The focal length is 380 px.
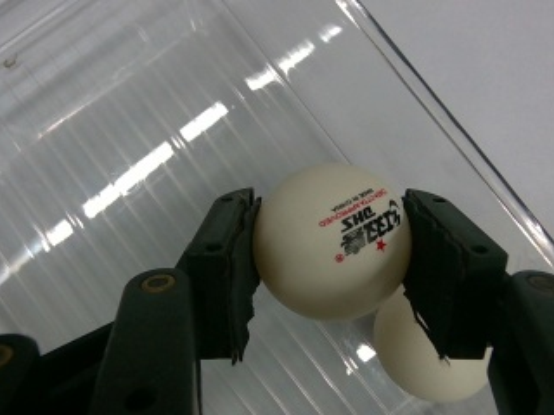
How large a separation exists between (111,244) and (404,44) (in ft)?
0.478

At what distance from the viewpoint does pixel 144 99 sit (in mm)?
155

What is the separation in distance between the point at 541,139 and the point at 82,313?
7.93 inches

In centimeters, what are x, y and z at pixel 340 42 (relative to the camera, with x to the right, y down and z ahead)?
(2.6, -6.9, 15.5)

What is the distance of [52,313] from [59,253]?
0.95 inches

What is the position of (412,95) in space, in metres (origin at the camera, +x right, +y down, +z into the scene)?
(0.057, -0.047, 0.154)

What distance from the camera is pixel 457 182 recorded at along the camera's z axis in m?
0.152

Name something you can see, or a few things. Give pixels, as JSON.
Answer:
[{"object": "clear plastic tray", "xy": [101, 137]}, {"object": "white ping-pong ball", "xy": [329, 239]}]

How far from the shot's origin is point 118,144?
154 mm

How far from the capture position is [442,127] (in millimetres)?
153

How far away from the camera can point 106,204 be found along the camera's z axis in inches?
6.04

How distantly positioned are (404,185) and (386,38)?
0.062 meters

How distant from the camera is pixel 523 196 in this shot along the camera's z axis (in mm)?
151

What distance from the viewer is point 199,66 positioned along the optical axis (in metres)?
0.155

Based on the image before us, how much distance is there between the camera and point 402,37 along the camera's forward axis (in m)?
0.155
